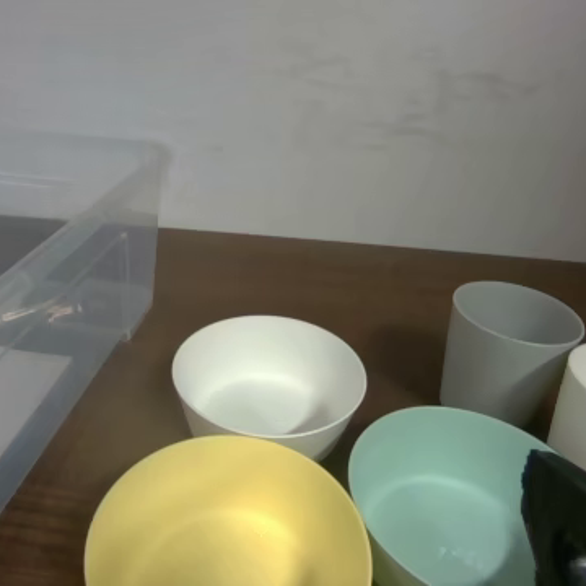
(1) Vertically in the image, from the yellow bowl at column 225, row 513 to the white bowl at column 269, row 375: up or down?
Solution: up
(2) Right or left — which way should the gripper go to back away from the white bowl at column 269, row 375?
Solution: left
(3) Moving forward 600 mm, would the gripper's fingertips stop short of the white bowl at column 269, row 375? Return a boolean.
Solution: false
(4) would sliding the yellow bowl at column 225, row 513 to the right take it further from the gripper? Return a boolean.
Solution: false
